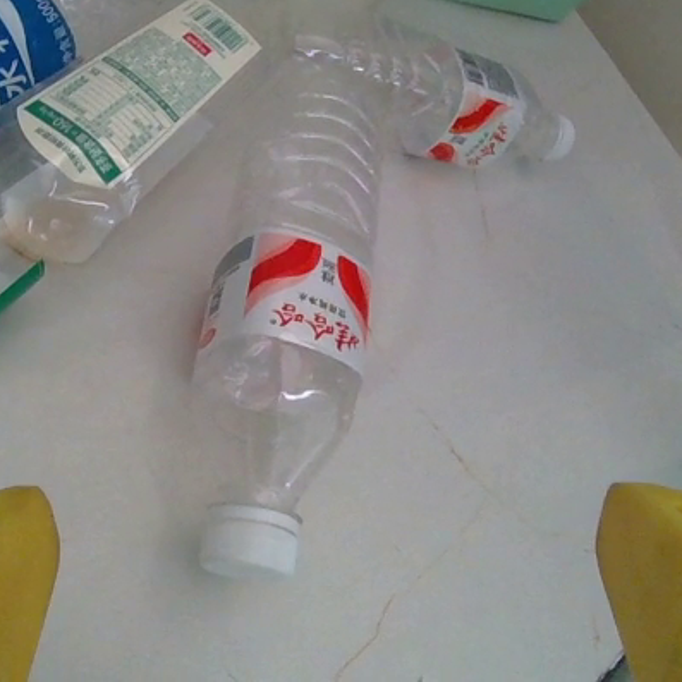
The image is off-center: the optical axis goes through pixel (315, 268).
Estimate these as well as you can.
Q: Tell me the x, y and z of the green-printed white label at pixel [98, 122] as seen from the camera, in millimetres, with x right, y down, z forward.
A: (-78, -52, 241)
